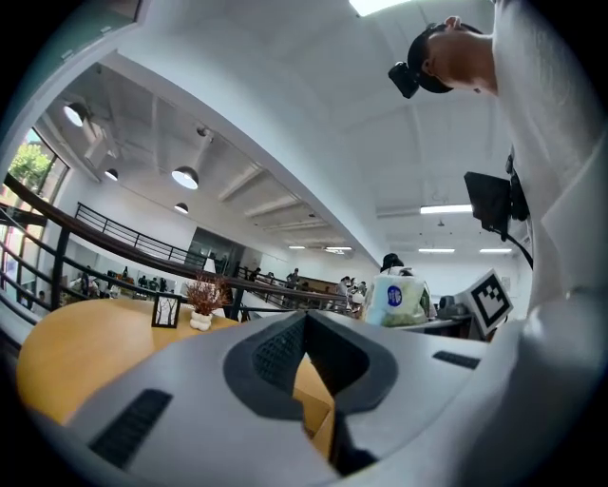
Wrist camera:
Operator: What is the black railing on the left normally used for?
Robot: It keeps people from falling over the edge of a raised floor.
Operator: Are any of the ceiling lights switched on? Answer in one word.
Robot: Yes
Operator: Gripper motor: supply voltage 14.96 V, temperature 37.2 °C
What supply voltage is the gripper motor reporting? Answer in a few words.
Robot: 14.96 V
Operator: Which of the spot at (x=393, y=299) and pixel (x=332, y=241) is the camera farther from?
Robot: Pixel (x=332, y=241)
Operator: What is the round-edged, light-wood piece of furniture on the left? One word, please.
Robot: Table
